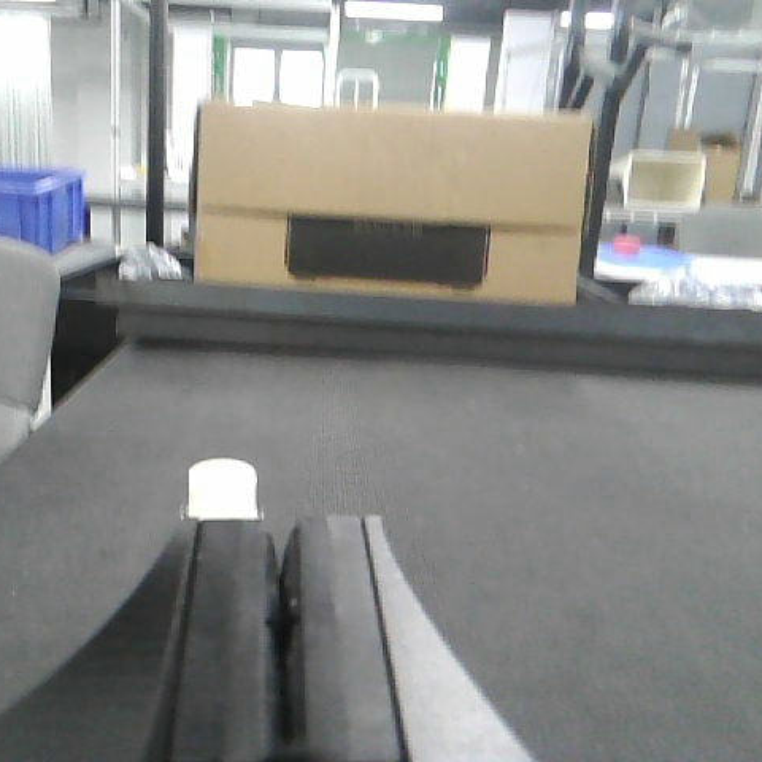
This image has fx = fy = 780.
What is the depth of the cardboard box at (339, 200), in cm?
94.5
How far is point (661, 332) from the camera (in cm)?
93.9
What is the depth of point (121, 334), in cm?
98.6
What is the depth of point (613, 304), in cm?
96.7
